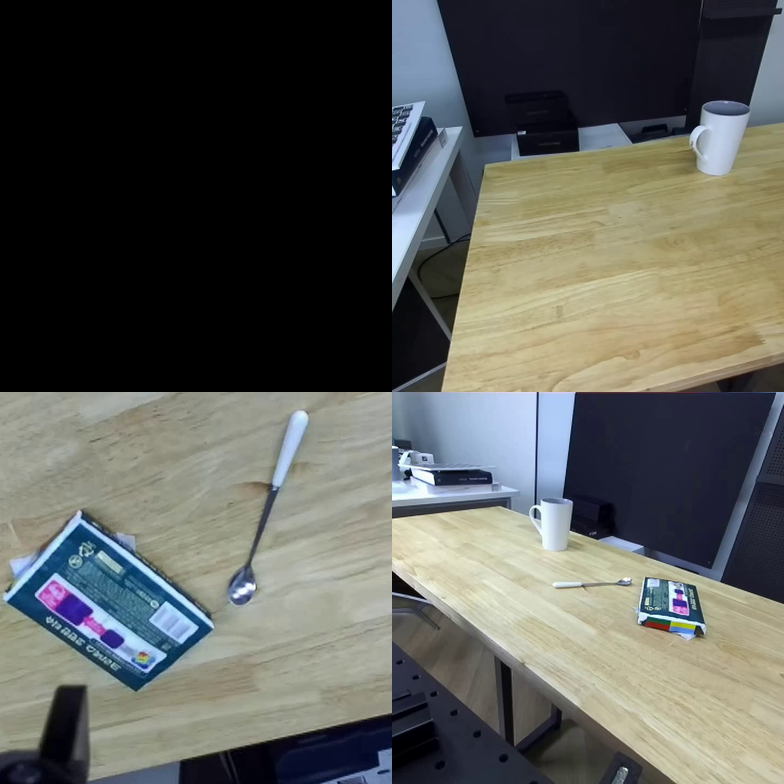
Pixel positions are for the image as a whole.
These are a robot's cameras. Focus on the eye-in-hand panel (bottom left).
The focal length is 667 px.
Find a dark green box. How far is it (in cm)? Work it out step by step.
Location: (106, 602)
Edges: (41, 554), (178, 659)
Apparent size = sqrt((178 - 41)^2 + (659 - 554)^2) = 173 px
True size ≈ 15.9 cm
Depth = focal length * true size / apparent size = 667 * 15.9 / 173 = 61.3 cm
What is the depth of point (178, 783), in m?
1.417
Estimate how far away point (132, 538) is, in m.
0.582
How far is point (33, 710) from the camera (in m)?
0.712
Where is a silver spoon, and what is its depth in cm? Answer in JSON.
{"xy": [267, 511], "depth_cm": 55.3}
